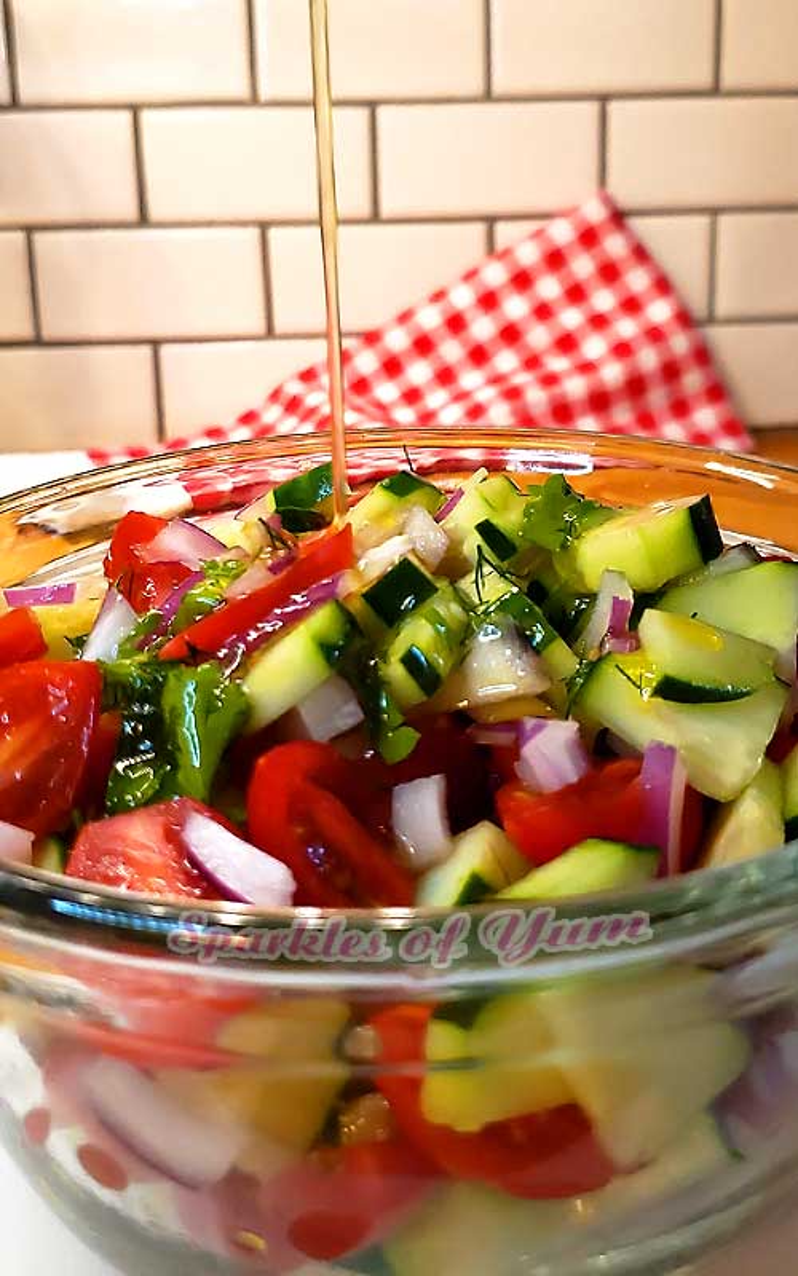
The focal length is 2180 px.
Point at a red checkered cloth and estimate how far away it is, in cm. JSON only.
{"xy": [525, 351], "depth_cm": 133.6}
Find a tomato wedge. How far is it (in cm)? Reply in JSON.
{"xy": [498, 1146], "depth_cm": 50.3}
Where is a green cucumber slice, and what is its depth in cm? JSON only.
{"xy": [701, 659], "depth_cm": 59.6}
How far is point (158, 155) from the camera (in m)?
1.280
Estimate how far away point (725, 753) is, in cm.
58.1
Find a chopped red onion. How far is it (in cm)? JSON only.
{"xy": [160, 1125], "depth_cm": 51.6}
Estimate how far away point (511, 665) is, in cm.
60.8
